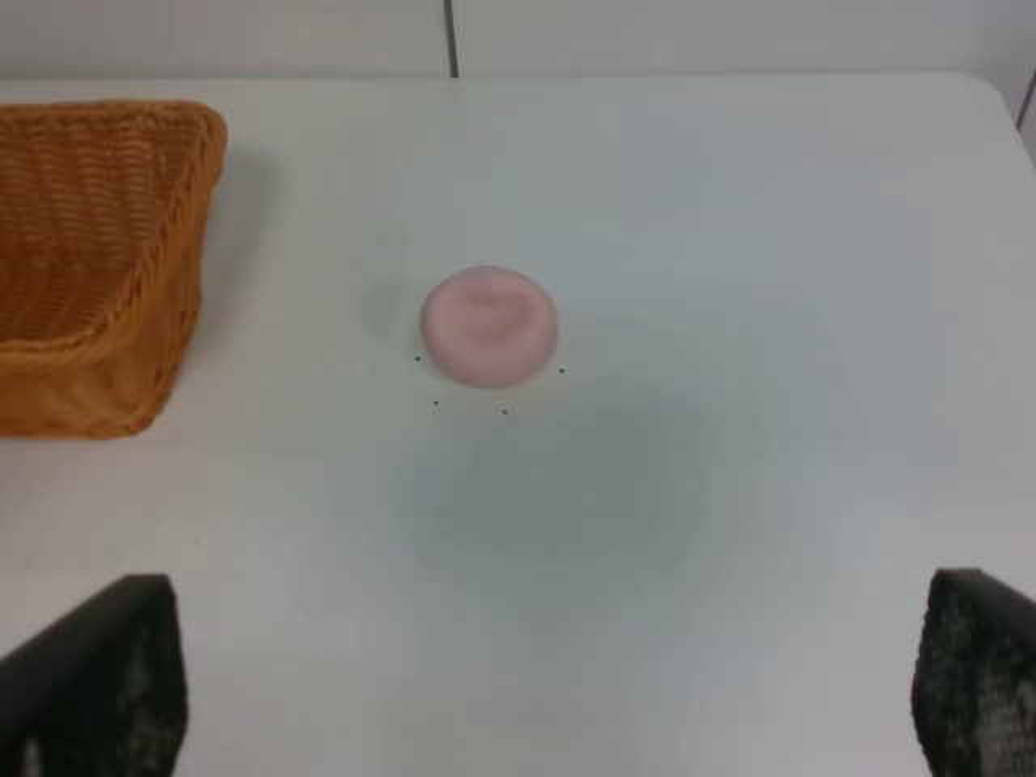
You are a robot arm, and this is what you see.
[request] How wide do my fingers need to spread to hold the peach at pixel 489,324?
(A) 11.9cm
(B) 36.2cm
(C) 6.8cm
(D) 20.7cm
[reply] C
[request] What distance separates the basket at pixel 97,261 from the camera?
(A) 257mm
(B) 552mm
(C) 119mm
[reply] B
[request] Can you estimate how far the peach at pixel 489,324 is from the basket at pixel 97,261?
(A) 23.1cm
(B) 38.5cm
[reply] A
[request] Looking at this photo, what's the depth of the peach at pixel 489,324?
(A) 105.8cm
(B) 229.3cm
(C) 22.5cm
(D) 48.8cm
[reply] D
